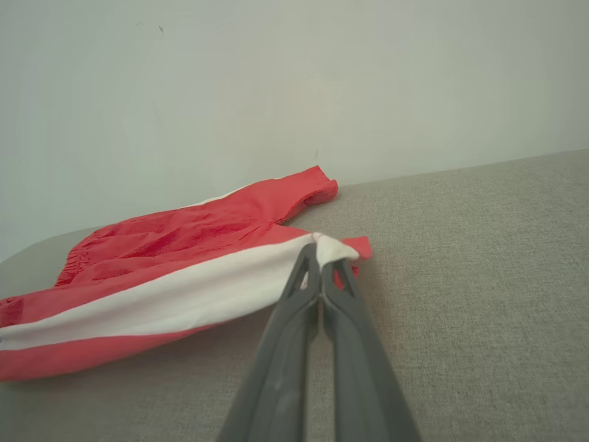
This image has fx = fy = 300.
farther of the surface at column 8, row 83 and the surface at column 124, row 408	the surface at column 8, row 83
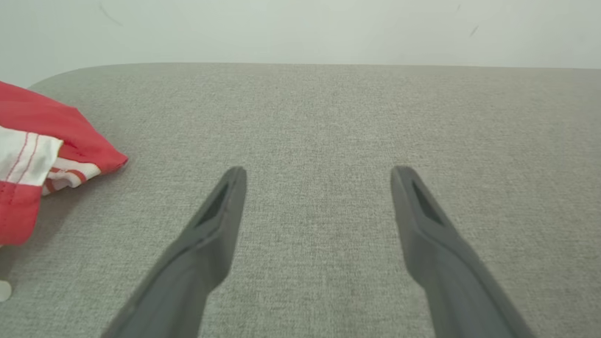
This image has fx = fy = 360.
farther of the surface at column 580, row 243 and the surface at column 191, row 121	the surface at column 191, row 121
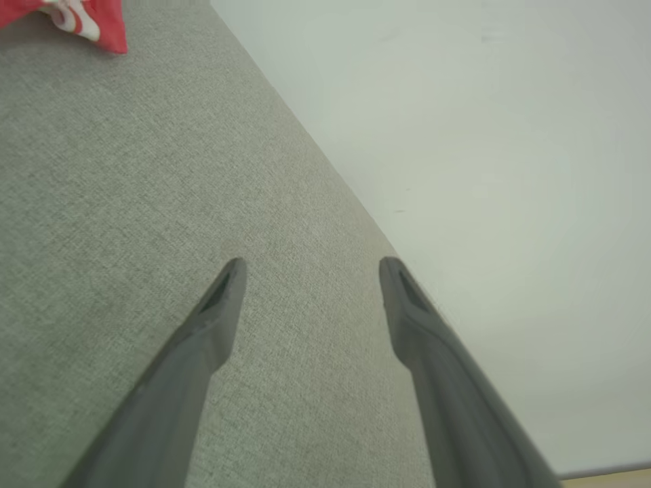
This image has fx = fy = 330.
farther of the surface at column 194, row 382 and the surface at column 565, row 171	the surface at column 565, row 171
